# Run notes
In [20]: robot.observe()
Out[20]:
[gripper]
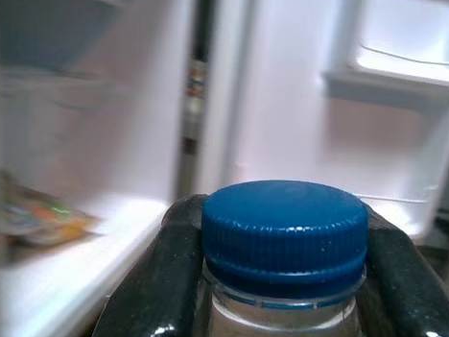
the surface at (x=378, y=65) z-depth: 583 millimetres
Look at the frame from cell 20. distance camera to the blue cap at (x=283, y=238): 60 millimetres
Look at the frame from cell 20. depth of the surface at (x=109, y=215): 569 millimetres
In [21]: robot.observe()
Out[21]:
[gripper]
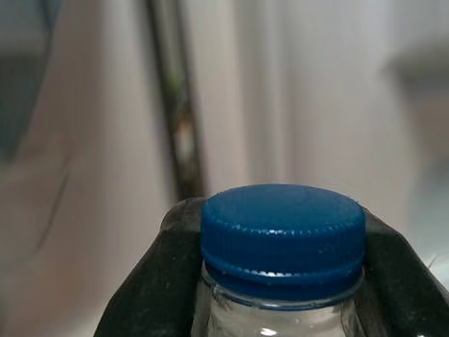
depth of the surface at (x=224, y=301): 65 millimetres
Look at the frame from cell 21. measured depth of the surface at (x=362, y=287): 67 millimetres
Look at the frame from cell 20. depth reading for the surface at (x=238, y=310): 65 millimetres
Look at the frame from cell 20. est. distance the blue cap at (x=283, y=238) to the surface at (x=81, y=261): 440 millimetres
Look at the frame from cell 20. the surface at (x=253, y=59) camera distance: 569 millimetres
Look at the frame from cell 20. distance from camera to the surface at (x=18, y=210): 428 millimetres
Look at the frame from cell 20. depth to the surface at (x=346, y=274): 63 millimetres
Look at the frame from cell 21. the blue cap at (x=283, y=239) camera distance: 58 millimetres
